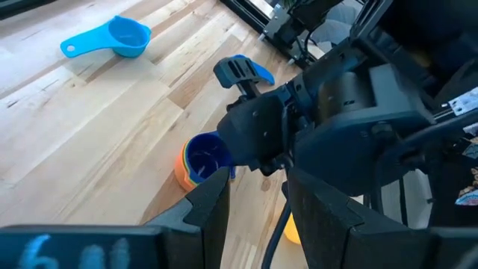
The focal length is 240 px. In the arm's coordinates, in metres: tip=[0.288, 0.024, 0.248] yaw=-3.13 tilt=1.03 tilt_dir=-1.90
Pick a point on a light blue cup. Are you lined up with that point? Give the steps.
Light blue cup: pixel (122, 34)
Going straight down, the gripper lands at: (146, 255)
Offset right in the picture ≈ -0.120 m
Offset up in the picture ≈ 0.331 m
Picture right, in the arm's axes = (cos(yaw), sin(yaw)) = (cos(-3.13), sin(-3.13)) = (-1.000, -0.012)
Picture up, in the arm's axes = (-sin(yaw), cos(yaw)) = (0.012, -1.000)
Move = offset right * picture right + offset up * picture up = -0.120 * (-1.000, -0.012) + 0.331 * (0.012, -1.000) = (0.124, -0.330) m
Target = tip + move = (0.288, 0.024) + (0.124, -0.330) = (0.412, -0.306) m
Length of the move = sqrt(0.124^2 + (-0.330)^2) = 0.353 m
Lined up (within 0.02 m)? 0.353 >= 0.02, so no
